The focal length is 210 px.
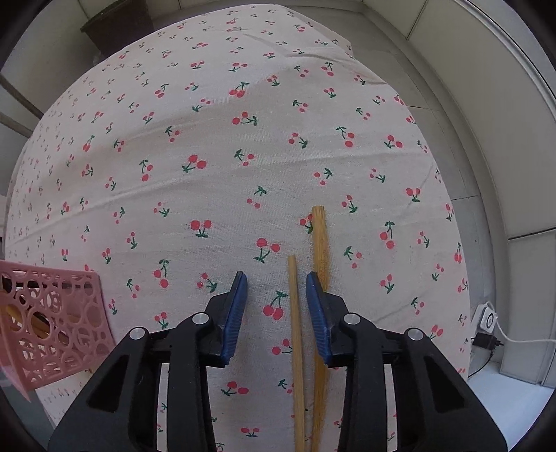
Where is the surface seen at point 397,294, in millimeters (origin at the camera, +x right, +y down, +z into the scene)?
(80, 45, 123)

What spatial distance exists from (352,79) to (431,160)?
10.1 cm

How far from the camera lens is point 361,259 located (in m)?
0.126

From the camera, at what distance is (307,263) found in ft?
0.411

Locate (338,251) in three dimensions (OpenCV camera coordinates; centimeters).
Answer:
(3.7, 1.5, 12.7)

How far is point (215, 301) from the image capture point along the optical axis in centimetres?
9.0

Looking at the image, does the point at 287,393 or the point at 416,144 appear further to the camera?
the point at 416,144

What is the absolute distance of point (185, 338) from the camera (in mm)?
61

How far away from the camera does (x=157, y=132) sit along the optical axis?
134 millimetres

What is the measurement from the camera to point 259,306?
0.121 metres

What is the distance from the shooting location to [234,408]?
0.347 feet

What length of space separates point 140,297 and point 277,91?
7.07 inches

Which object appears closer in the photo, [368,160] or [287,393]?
[287,393]

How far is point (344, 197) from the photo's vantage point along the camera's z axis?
0.437ft

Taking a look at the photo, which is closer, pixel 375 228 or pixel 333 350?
pixel 333 350

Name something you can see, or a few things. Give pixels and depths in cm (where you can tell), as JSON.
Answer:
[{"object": "cherry-print cloth", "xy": [209, 139], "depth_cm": 13.5}, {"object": "pink basket", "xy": [52, 327]}, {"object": "shorter chopstick", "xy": [294, 313], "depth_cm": 11.9}, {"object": "longer chopstick", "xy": [319, 243], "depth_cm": 12.5}]

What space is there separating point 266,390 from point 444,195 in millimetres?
200

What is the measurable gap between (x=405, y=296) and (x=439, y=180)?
101mm
